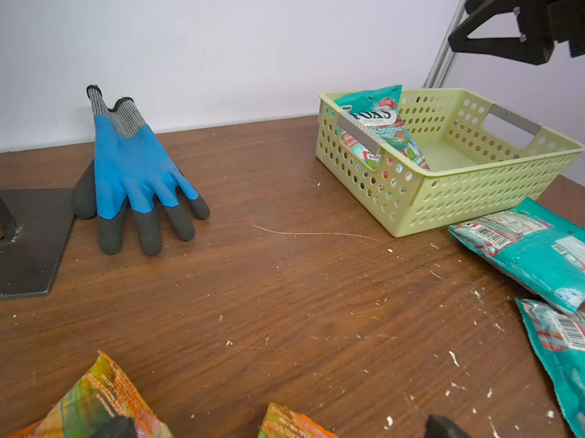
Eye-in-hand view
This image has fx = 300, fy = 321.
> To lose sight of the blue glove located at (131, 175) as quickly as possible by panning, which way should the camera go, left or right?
right
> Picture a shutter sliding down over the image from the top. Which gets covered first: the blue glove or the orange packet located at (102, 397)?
the blue glove
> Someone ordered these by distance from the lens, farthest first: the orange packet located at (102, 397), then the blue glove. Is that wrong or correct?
wrong
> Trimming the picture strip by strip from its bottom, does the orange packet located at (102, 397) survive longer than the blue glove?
no
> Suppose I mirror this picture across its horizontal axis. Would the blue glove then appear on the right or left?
left
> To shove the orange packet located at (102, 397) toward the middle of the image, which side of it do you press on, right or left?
left
